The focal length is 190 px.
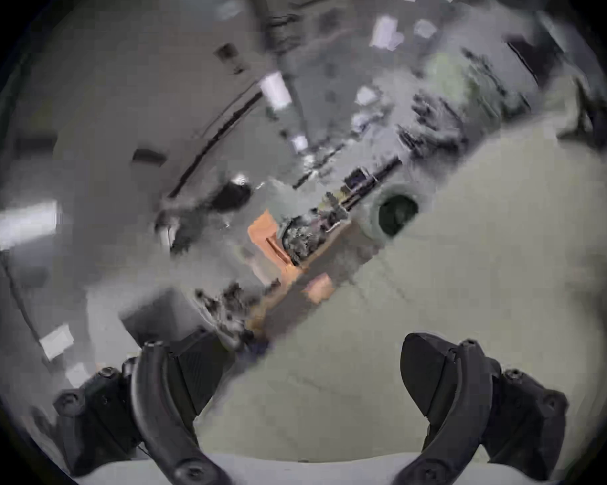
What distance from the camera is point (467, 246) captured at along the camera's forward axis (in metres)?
0.347

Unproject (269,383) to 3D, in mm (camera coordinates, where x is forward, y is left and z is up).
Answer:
(571, 128, -520)

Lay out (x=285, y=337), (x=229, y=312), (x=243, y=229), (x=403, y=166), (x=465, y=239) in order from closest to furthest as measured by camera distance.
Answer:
(x=465, y=239), (x=285, y=337), (x=403, y=166), (x=229, y=312), (x=243, y=229)

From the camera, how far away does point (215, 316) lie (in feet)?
11.129

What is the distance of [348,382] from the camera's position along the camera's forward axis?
0.340 m

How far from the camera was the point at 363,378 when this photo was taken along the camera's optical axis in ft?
1.048

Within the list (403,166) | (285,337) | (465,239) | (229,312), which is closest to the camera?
(465,239)

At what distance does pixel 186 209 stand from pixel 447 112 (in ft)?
22.010

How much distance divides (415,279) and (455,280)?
135 mm

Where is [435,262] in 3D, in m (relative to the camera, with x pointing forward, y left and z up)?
(0.425, -0.350, -0.052)

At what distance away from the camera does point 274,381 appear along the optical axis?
561mm

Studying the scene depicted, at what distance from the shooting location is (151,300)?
3749mm

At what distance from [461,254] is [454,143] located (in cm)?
433.9

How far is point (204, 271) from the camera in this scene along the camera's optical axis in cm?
549.7

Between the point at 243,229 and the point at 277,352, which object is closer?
the point at 277,352

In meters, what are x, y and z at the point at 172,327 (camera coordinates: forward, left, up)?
(4.363, 3.875, -2.476)

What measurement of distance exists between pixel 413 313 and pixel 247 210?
6796 millimetres

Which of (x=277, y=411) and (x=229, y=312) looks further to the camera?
(x=229, y=312)

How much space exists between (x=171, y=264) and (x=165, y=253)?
401 mm

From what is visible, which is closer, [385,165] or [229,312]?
[385,165]

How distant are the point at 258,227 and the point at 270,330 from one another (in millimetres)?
6249

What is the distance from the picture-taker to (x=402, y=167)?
3.994ft

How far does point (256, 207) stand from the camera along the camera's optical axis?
6547mm
